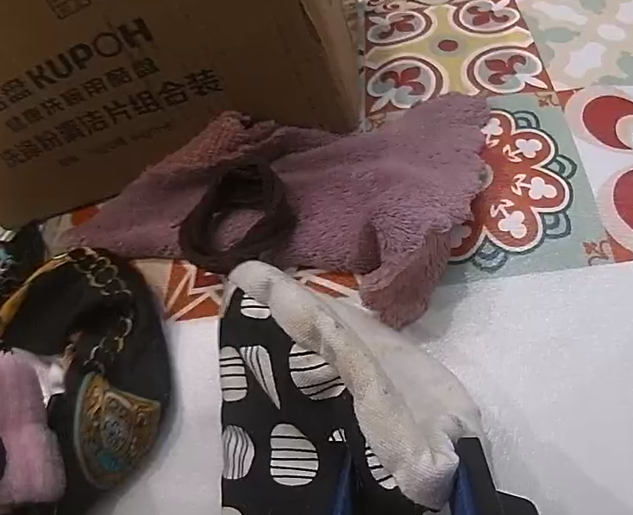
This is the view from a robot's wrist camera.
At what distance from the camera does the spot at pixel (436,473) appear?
101 mm.
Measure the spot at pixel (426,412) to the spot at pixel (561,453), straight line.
62 mm.
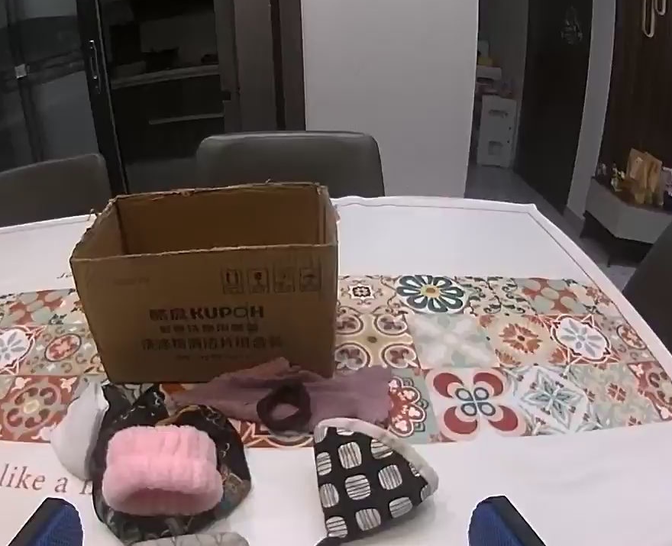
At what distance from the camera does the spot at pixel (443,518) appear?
327 mm.
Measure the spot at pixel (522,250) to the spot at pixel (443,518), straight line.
529 mm.
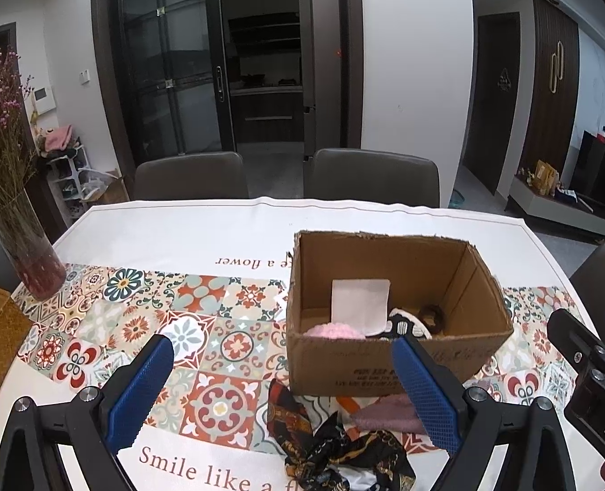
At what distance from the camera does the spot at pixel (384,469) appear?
213 mm.
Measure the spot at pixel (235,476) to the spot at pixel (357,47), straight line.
1541 mm.
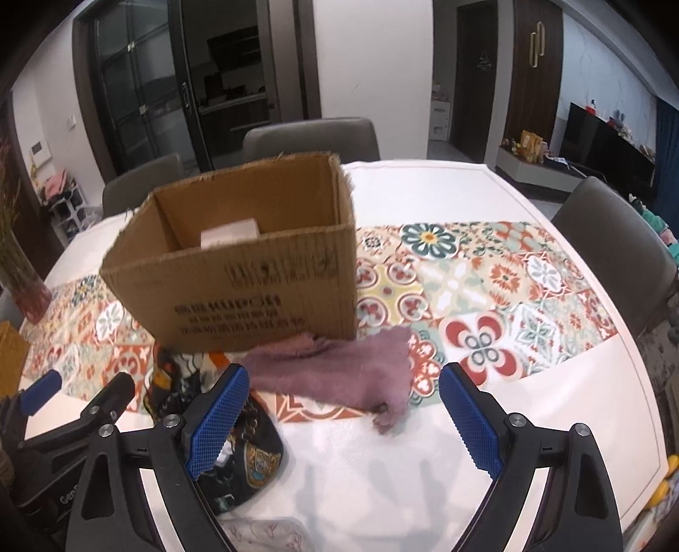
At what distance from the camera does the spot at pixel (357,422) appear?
224 mm.
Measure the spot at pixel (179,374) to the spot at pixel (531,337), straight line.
430 mm.
